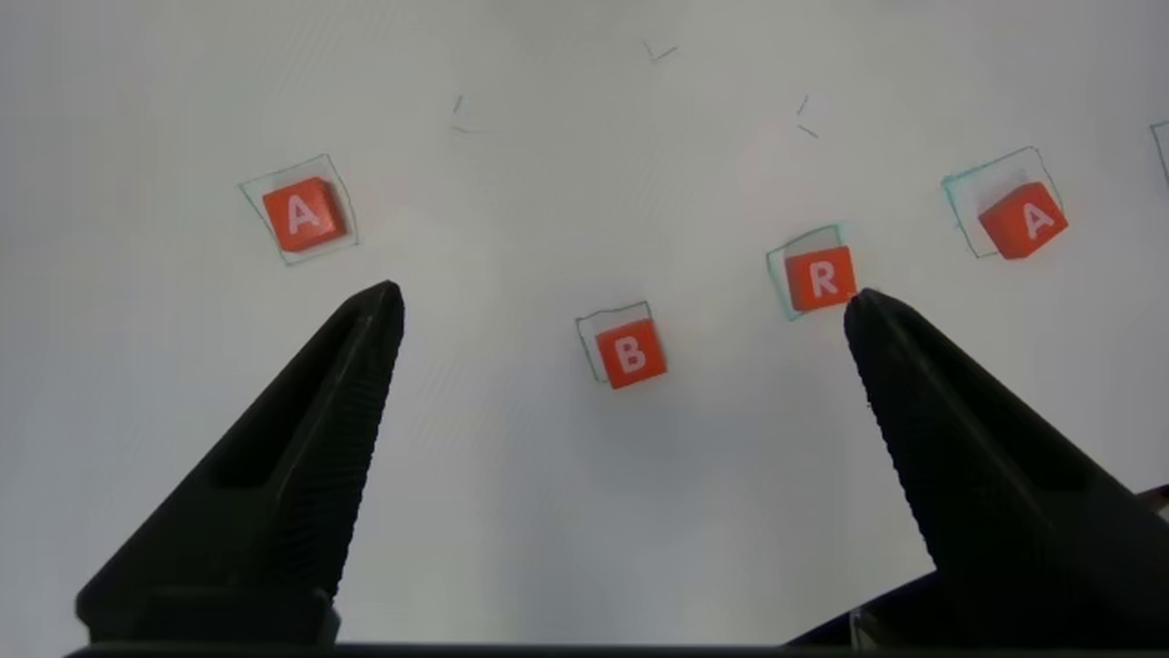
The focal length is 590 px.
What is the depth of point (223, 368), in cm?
31.1
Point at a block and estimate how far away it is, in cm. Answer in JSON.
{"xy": [1025, 220], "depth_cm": 30.9}
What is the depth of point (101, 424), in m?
0.31
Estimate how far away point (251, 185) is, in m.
0.31
